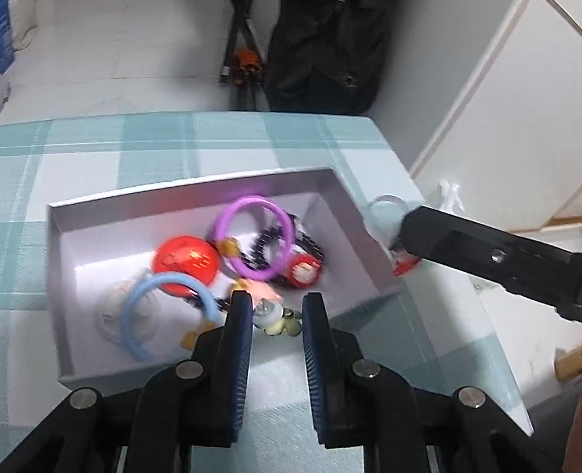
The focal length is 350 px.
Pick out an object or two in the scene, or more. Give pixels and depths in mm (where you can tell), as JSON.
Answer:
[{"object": "purple ring", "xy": [256, 238]}, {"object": "red ball", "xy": [185, 261], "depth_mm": 210}, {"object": "shallow grey box", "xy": [73, 275], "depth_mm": 184}, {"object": "blue ring", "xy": [163, 314]}, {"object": "table", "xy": [11, 185], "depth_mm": 213}, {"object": "black coat", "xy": [343, 5], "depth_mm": 419}]

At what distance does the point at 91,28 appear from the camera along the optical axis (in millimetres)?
1161

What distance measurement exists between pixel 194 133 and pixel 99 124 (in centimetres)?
9.5

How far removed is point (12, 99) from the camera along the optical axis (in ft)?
2.638

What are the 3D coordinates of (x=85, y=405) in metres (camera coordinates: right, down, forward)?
(-0.045, 0.038, 0.060)

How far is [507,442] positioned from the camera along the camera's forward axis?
53 mm

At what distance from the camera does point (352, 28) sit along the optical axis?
1.450ft

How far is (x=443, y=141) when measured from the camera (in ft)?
1.539

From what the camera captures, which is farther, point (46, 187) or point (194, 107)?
point (194, 107)

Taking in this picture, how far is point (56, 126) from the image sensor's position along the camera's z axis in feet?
0.861

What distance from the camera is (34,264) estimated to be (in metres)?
0.188

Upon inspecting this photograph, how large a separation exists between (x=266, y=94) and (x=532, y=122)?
19.61 inches

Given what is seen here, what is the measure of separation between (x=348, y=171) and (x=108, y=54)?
1227mm

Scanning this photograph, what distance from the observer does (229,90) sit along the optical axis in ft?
3.611

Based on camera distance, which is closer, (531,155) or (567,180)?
(531,155)

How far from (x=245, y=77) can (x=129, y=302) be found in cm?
104.4

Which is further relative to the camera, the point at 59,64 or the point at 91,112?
the point at 59,64

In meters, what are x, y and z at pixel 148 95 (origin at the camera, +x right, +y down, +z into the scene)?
(-0.452, -0.447, 0.975)
